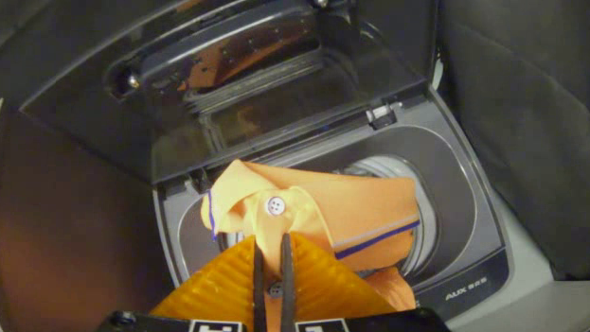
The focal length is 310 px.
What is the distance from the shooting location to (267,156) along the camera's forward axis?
33.8cm

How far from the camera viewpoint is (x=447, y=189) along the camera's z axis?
0.324m

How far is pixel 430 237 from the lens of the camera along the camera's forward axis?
0.344m

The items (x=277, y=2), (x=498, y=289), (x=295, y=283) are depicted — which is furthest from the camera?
(x=498, y=289)

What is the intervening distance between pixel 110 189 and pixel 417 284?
35.4 cm

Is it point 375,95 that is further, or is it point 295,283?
point 375,95

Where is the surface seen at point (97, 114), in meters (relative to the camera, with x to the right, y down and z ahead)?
(-0.177, -0.046, 0.229)

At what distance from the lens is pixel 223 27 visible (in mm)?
185

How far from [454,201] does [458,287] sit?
0.114 metres

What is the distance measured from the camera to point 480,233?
0.276m

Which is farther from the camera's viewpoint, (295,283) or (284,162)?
(284,162)

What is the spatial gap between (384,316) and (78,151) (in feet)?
1.086

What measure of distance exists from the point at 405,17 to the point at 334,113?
140mm

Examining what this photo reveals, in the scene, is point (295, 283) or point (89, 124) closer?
point (295, 283)

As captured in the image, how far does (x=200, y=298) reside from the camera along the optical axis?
0.089 metres

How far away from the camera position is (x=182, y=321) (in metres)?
0.069

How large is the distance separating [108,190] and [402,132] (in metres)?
0.342

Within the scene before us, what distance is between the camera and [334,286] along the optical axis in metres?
0.101

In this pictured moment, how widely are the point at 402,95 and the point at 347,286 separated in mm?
283

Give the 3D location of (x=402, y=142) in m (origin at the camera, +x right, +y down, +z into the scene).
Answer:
(0.125, -0.028, 0.337)

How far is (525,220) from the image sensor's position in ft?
2.298

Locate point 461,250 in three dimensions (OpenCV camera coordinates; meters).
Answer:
(0.174, 0.109, 0.275)

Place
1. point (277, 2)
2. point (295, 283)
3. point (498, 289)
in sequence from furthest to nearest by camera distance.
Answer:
point (498, 289)
point (277, 2)
point (295, 283)
